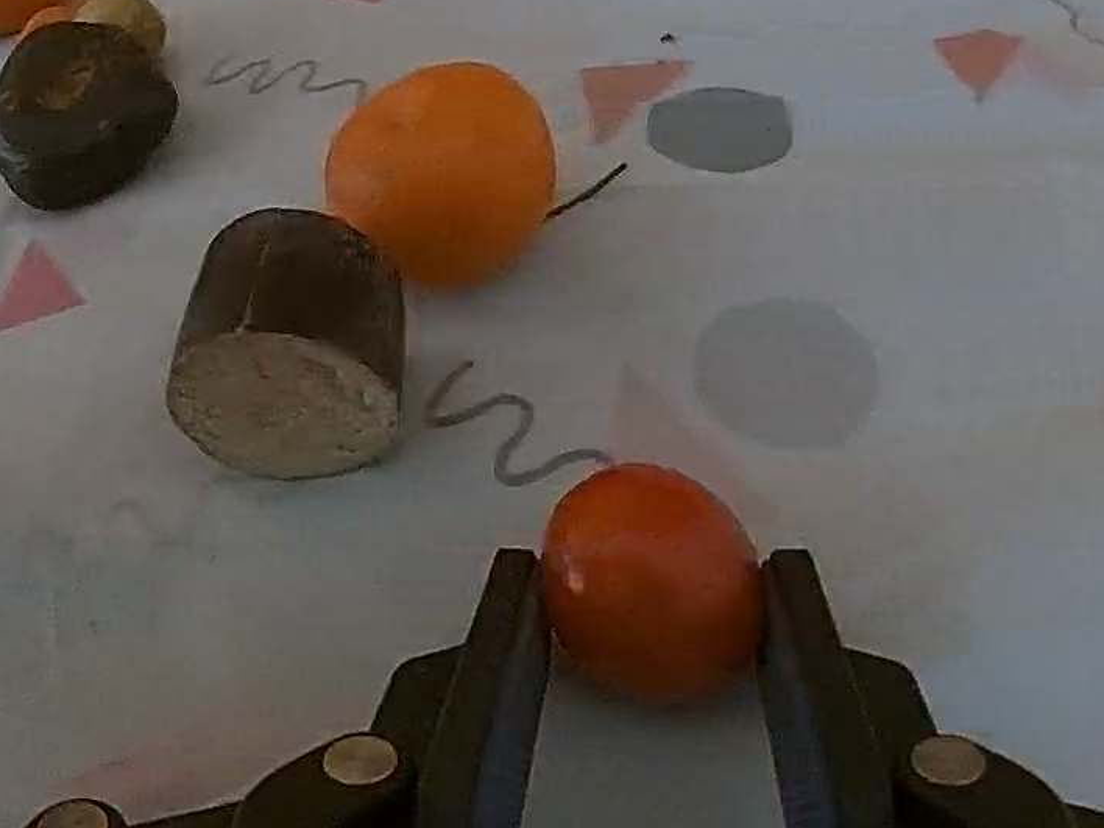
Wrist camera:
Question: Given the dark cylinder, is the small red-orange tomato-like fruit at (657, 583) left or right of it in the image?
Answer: right

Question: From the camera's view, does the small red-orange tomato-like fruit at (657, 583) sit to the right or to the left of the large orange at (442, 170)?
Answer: right

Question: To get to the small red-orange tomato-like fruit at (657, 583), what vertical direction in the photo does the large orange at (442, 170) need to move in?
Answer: down

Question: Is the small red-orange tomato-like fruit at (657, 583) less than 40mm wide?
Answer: yes

